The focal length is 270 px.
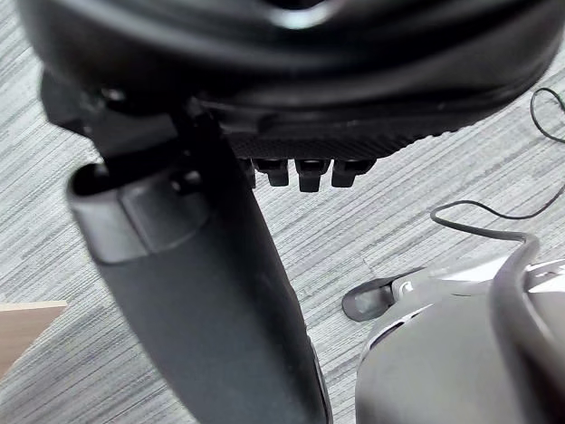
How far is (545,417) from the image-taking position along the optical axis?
0.196 feet

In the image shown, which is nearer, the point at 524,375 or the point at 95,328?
the point at 524,375

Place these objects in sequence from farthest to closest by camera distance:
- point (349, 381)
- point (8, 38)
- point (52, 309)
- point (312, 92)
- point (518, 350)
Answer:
1. point (8, 38)
2. point (52, 309)
3. point (349, 381)
4. point (518, 350)
5. point (312, 92)

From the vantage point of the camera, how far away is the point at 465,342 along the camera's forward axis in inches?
3.97

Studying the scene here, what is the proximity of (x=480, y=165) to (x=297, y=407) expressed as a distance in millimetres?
661

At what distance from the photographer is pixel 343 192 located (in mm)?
614

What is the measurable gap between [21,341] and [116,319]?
256 mm

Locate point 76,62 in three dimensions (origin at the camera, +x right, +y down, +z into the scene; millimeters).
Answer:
(-33, -24, 45)

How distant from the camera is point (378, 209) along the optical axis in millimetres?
594

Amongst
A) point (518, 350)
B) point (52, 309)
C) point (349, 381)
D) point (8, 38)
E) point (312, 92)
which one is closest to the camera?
point (312, 92)

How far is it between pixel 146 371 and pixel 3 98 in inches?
39.23

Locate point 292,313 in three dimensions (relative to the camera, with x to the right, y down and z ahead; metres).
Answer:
(0.002, 0.025, 0.067)

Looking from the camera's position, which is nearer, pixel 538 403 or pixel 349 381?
pixel 538 403

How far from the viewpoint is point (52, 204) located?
797mm

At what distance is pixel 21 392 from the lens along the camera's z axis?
2.469 ft

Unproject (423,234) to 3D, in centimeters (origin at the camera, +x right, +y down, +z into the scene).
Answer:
(29.6, 4.6, 57.0)

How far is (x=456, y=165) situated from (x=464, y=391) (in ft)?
1.978

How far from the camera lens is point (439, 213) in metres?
0.572

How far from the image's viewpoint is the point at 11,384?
0.765 metres

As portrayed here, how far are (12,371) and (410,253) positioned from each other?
1.122 metres

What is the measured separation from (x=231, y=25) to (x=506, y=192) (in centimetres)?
68.8

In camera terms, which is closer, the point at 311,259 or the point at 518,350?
the point at 518,350

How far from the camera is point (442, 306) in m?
0.141
